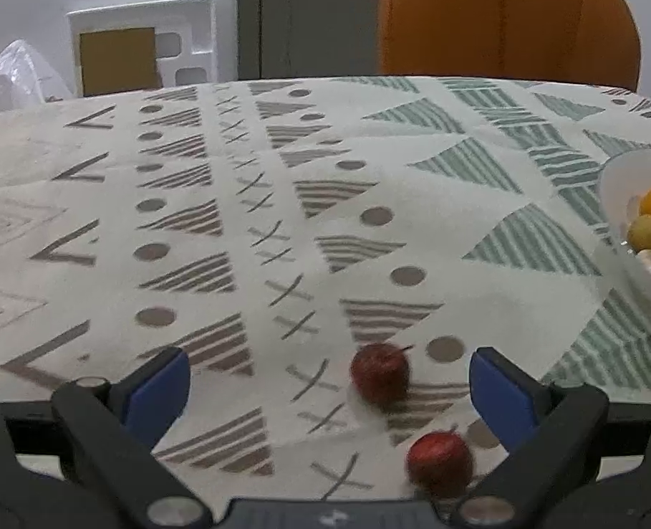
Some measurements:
Is the red fruit at pixel [380, 370] at a shallower depth than the tabletop at pixel [16, 216]? True or false? Answer: True.
The red fruit at pixel [380, 370] is how far from the tabletop at pixel [16, 216] (millimeters)? Digits only. Answer: 242
Estimate the camera's range to the point at [346, 348]. In millimeters, please. Digits only. Answer: 233
